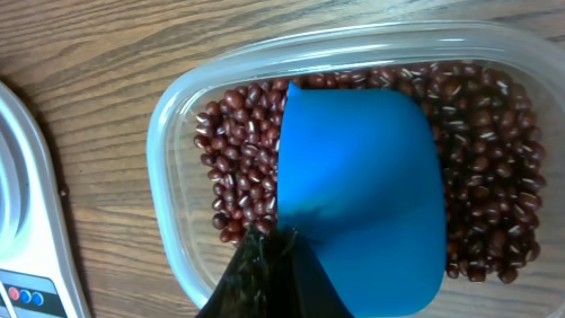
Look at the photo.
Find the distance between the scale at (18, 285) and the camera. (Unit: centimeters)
29.3 cm

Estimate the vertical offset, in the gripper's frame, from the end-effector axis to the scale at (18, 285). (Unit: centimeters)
17.5 cm down

